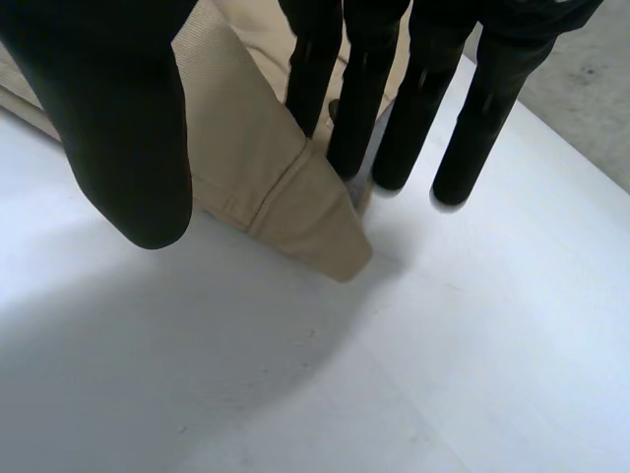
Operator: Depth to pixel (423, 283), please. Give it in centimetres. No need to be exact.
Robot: 18 cm
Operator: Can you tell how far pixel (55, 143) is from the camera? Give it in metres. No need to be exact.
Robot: 0.14 m
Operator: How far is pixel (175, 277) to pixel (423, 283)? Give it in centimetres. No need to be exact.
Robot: 11 cm
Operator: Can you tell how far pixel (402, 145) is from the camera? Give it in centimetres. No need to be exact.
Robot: 16 cm
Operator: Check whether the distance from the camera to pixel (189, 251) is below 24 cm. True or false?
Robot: True
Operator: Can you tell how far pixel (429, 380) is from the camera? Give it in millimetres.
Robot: 147 mm
